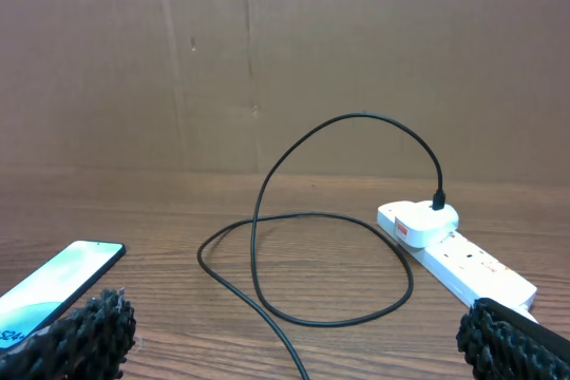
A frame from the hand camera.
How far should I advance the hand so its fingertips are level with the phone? 188 mm
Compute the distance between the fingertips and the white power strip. 303 mm
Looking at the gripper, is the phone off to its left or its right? Left
